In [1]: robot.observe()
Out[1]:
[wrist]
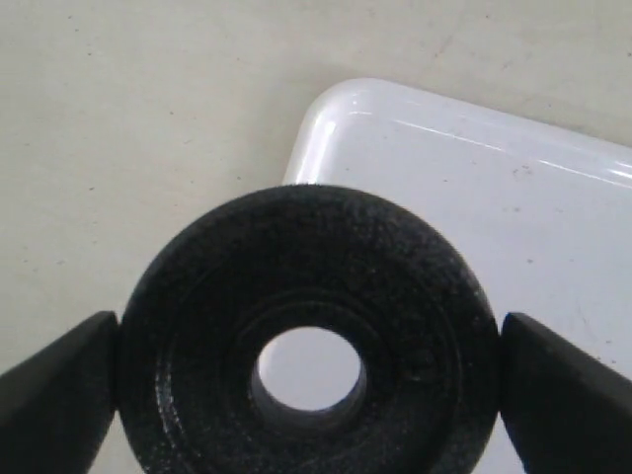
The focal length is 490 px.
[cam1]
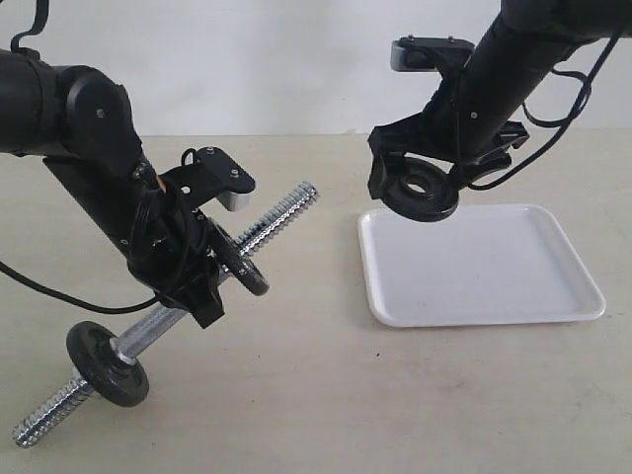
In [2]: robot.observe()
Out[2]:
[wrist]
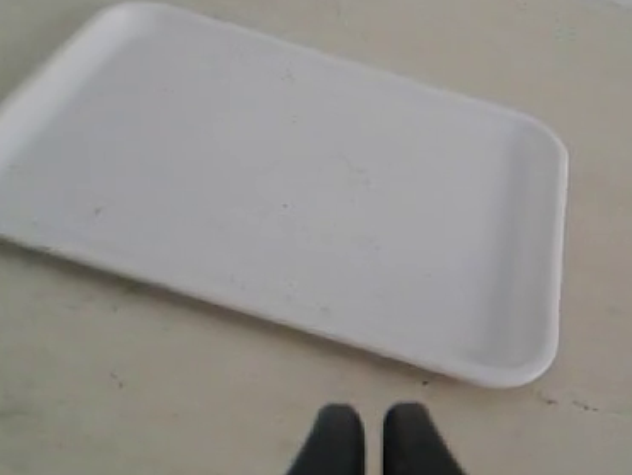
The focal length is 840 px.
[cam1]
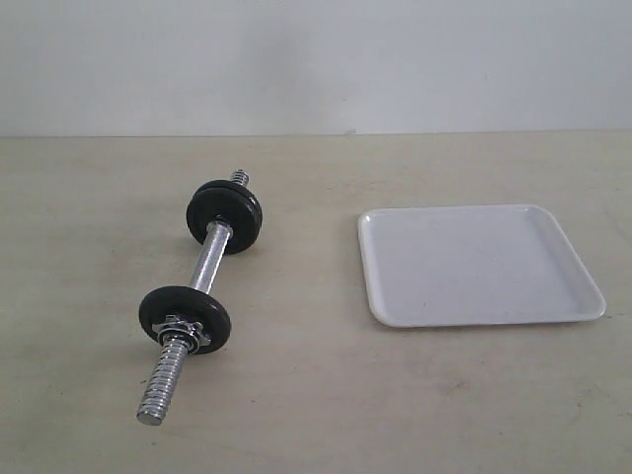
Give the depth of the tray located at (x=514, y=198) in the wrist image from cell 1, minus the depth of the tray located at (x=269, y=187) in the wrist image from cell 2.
-16.5 centimeters
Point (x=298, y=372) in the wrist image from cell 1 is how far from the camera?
About 24.7 centimeters
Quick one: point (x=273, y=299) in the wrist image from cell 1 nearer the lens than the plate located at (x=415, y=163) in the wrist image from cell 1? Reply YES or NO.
YES
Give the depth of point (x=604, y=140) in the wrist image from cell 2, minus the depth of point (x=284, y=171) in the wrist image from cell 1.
22.1 centimeters
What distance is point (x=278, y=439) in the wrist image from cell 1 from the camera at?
About 10.6 centimeters
